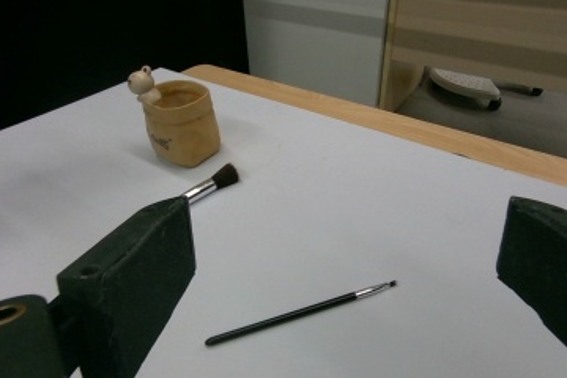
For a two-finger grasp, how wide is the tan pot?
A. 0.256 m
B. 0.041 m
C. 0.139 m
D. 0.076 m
D. 0.076 m

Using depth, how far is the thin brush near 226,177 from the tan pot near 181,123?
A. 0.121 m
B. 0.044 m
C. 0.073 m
C. 0.073 m

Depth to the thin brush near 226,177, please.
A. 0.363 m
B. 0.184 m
A. 0.363 m

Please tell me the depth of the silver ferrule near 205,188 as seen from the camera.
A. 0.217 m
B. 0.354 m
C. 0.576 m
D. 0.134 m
B. 0.354 m

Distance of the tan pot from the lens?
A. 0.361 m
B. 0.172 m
A. 0.361 m

